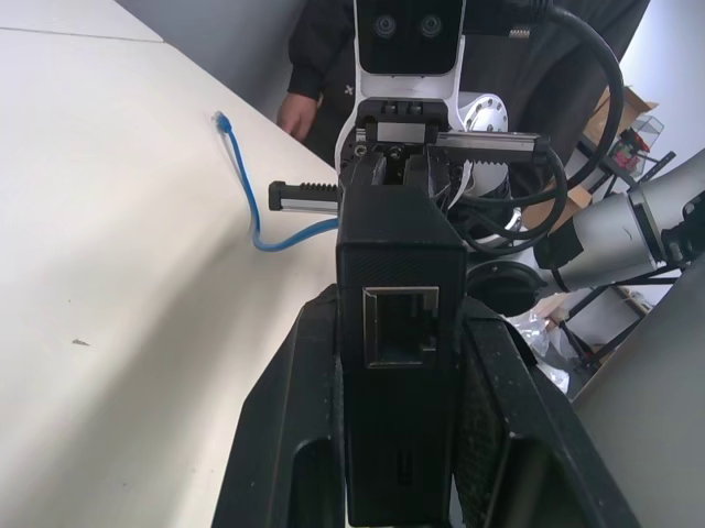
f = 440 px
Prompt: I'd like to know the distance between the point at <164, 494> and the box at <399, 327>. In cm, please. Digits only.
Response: 15.4

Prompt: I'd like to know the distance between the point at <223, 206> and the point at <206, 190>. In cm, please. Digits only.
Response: 1.9

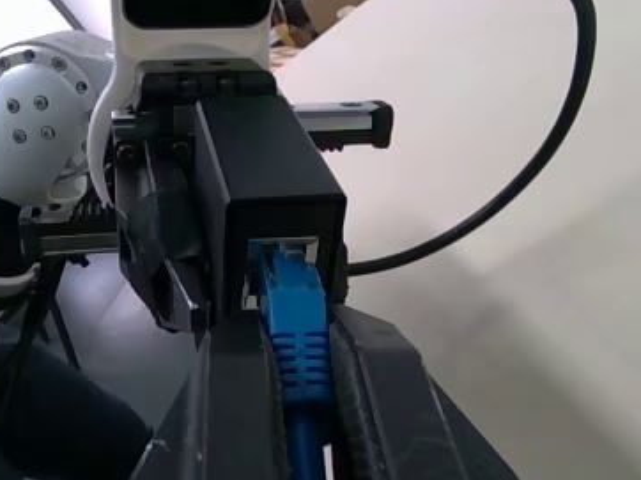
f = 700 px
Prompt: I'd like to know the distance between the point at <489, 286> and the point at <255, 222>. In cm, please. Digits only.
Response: 19.4

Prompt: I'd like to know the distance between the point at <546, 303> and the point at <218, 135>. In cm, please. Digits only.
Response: 17.8

